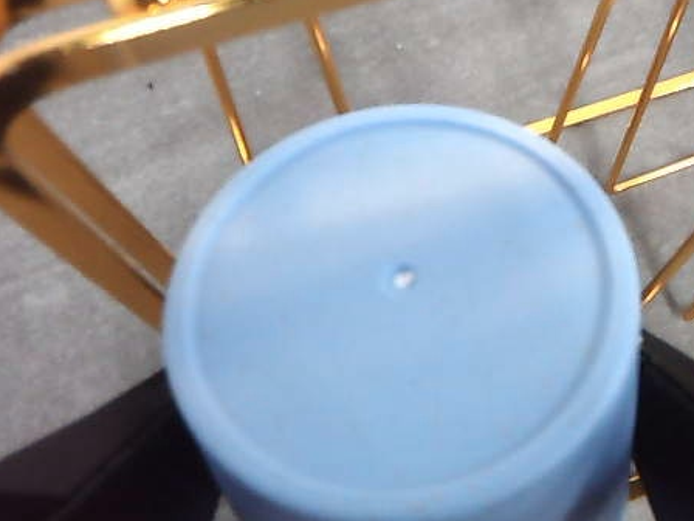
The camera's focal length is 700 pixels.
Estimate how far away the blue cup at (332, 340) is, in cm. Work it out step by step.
Physical span: about 5.5 cm
Edges: (164, 340), (637, 340)
Span in the image = 637 - 164 = 473 px
Distance = focal length * physical span / span in the image = 700 * 5.5 / 473 = 8.1 cm
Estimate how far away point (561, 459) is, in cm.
7.4
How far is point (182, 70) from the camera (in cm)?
28.6
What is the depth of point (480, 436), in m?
0.07
